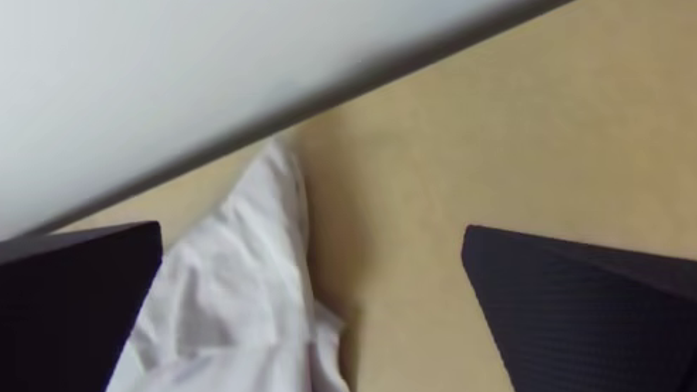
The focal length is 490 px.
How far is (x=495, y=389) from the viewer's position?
26.7 cm

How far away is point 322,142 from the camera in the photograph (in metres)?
0.349

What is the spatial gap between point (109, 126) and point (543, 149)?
0.321 m

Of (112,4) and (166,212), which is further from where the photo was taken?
(166,212)

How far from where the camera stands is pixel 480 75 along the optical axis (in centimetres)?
31.5

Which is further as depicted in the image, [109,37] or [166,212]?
[166,212]

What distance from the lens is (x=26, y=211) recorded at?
1.434 ft

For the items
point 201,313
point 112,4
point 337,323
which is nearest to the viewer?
point 112,4

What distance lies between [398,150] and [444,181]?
0.039 meters

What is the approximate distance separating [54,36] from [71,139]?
12.1 cm

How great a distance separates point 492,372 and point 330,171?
0.570 ft

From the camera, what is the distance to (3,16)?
0.223 m

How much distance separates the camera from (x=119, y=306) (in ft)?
0.273

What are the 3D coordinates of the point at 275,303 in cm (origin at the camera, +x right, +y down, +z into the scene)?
(-4.9, 7.6, 33.1)

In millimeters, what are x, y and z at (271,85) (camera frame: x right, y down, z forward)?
(-60, -86, 370)

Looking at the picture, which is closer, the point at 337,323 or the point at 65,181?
the point at 337,323

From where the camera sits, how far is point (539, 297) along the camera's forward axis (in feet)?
0.266

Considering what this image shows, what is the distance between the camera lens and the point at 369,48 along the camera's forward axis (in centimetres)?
36.2

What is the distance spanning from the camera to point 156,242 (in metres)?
0.100

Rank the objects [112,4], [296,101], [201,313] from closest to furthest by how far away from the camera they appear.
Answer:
1. [112,4]
2. [201,313]
3. [296,101]

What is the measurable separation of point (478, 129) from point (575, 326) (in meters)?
0.251

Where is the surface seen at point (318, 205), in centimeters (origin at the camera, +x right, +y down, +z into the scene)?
(-2.1, 0.7, 33.8)

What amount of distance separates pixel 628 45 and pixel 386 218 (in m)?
0.202
